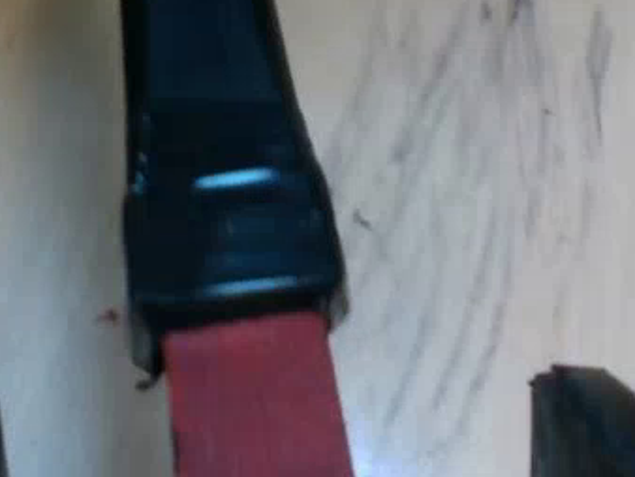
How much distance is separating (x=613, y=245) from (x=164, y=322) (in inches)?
6.87

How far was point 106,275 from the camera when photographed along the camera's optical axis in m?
0.261

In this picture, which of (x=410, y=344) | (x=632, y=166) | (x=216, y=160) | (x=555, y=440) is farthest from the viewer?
(x=632, y=166)

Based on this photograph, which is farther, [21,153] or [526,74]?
[526,74]

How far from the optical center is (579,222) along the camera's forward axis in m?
0.280

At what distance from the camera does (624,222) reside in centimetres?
28.2

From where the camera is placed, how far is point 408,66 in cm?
29.1

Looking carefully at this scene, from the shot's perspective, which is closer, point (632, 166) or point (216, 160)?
point (216, 160)

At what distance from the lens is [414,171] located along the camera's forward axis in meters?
0.280

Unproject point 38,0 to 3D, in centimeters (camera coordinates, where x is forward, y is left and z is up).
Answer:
(28.6, 7.1, 6.1)

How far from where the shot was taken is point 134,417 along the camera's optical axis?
0.818 ft

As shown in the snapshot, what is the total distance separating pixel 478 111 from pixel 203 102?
0.159 meters

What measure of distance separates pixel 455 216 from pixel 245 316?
0.504 feet

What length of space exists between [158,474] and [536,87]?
13.5 centimetres

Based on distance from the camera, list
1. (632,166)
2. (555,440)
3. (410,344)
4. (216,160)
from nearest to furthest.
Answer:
(555,440), (216,160), (410,344), (632,166)

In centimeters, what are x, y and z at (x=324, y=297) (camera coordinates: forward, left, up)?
(13.1, -0.1, -0.7)

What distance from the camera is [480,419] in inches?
10.18

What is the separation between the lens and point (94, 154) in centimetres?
27.2

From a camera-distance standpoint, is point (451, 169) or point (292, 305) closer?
point (292, 305)

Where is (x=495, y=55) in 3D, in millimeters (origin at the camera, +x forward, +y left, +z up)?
(295, -45, 47)

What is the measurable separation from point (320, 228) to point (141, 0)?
0.137 ft

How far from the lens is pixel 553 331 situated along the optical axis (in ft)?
0.882

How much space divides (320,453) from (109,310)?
5.61 inches
